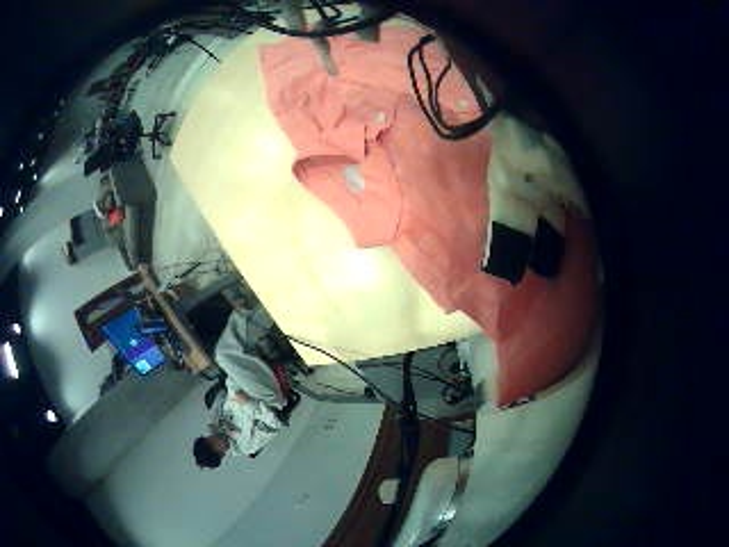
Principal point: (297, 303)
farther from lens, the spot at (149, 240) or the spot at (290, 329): The spot at (149, 240)
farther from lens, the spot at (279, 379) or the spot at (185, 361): The spot at (185, 361)
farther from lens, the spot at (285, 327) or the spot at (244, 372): The spot at (244, 372)
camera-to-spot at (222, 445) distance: 0.893 m
